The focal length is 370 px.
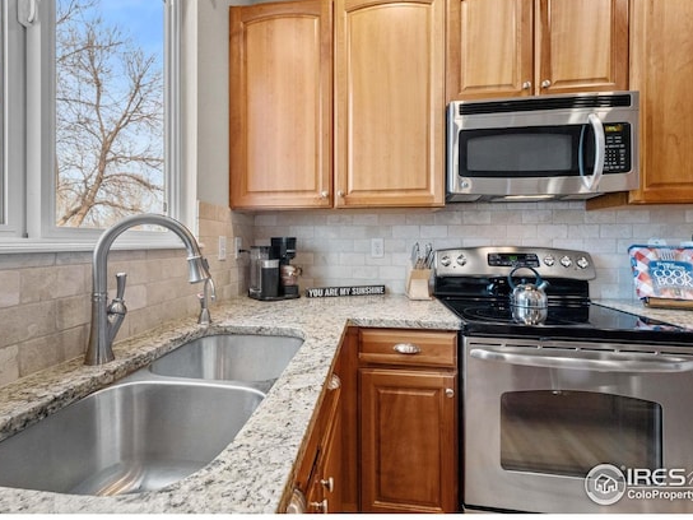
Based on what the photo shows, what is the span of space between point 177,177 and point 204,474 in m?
1.36

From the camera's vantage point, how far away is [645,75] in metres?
1.63

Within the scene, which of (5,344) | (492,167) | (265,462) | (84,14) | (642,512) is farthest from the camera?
(492,167)

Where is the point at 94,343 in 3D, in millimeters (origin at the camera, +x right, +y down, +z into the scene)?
(-619, 204, 900)

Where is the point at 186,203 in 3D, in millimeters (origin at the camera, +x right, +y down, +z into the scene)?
(-694, -246, 1597)

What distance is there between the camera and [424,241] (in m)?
2.11

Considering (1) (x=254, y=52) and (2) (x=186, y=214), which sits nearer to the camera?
(2) (x=186, y=214)

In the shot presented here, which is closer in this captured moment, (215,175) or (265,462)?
(265,462)

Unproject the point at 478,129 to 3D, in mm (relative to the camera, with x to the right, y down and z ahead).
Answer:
(582, -580, 1679)

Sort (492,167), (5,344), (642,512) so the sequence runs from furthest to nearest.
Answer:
(492,167), (642,512), (5,344)

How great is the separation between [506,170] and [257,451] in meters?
1.57

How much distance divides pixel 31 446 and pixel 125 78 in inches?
45.0

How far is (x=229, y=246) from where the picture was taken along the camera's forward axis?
6.31 feet

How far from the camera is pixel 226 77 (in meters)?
1.88

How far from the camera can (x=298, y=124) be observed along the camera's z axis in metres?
1.85

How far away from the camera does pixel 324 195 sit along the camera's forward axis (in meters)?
1.84

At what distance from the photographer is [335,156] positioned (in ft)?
6.03

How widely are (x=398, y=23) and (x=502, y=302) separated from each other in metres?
1.44

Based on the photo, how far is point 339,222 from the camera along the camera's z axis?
217cm

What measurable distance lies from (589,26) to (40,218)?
7.14 feet

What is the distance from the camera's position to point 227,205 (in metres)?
1.90

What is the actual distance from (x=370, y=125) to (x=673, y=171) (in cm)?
131
